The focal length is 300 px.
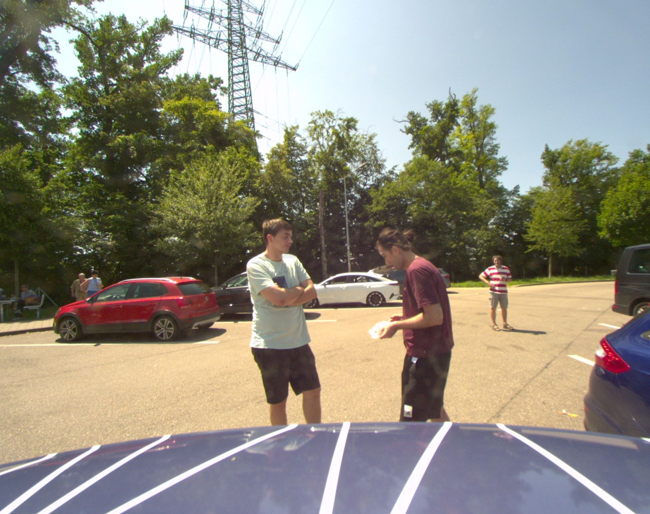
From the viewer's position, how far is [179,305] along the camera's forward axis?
712cm

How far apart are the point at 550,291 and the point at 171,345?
19095 mm

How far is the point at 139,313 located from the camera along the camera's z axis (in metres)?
7.16

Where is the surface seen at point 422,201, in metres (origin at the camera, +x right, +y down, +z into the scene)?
(9.50, -5.28, 28.40)

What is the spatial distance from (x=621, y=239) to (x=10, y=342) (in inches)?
1487

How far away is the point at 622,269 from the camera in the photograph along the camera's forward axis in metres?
6.43

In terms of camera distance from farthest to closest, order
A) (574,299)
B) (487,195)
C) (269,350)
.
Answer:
(487,195), (574,299), (269,350)

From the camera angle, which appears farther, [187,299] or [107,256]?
[107,256]

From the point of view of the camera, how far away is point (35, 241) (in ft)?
42.7

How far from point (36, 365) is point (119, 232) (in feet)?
65.5

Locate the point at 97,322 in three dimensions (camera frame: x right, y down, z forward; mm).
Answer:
(-5229, 1532, 7343)

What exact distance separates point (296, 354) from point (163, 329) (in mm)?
6023

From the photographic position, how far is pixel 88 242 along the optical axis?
69.5 ft

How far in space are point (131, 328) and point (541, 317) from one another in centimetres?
1142

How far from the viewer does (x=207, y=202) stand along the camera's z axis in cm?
1725

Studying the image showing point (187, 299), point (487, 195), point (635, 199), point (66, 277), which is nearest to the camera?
point (187, 299)

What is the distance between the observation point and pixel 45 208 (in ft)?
43.0

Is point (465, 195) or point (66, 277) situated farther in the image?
point (465, 195)

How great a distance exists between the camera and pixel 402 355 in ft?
5.71

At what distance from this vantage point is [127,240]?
2196 centimetres

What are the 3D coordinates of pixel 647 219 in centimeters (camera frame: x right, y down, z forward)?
(2563, -300, 2196)

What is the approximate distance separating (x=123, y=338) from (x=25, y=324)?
6993 mm
